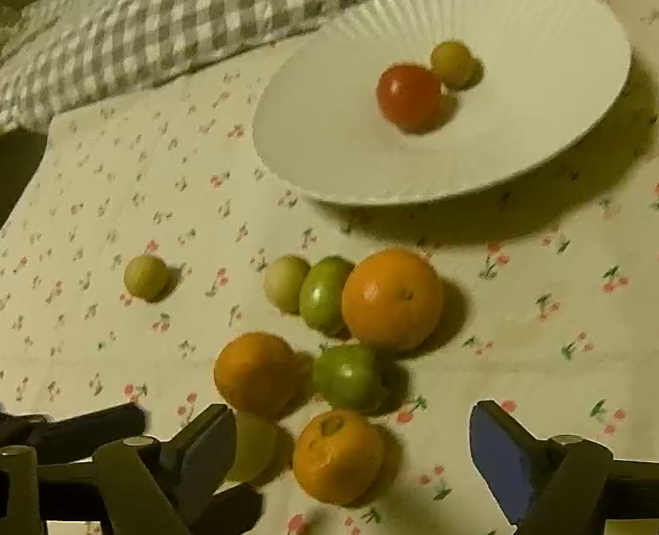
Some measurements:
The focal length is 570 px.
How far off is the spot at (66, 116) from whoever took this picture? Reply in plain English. The spot at (66, 116) sits about 544 mm away.
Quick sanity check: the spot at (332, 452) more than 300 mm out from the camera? no
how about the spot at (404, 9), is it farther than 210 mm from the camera yes
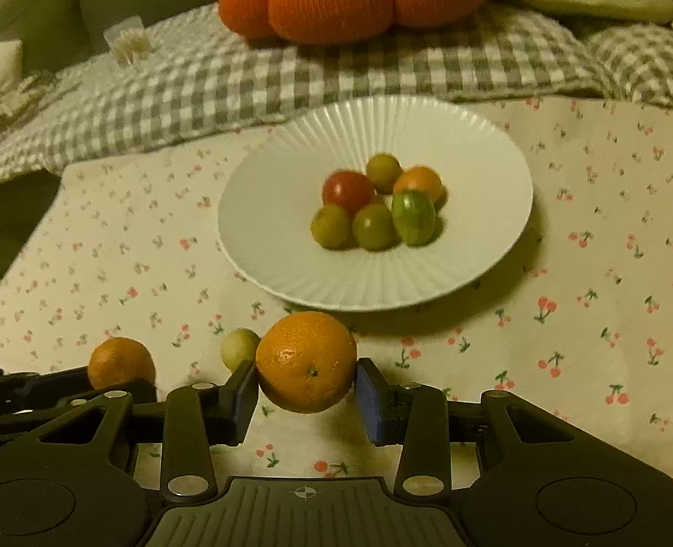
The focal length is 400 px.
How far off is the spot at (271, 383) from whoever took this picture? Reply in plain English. The spot at (271, 383) sits about 125 mm away.
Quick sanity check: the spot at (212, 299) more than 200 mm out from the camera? yes
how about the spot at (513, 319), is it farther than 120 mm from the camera yes
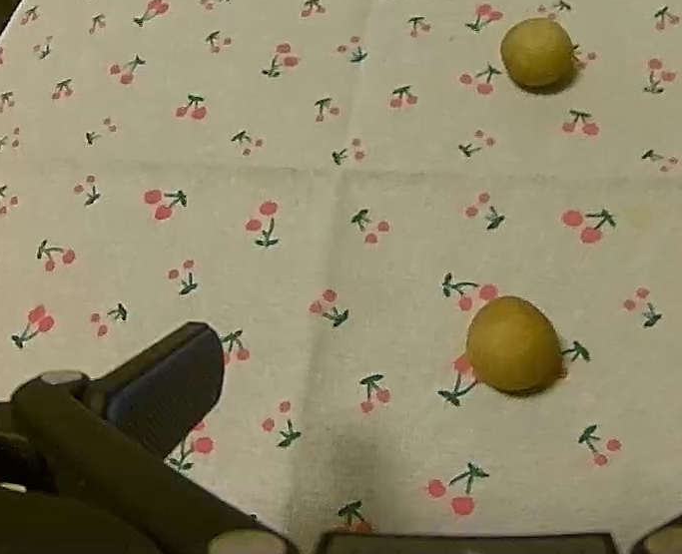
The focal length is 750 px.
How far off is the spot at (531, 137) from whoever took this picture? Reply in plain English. The spot at (531, 137) sits about 259 mm away.
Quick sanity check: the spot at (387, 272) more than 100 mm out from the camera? yes
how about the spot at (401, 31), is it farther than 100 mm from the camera yes
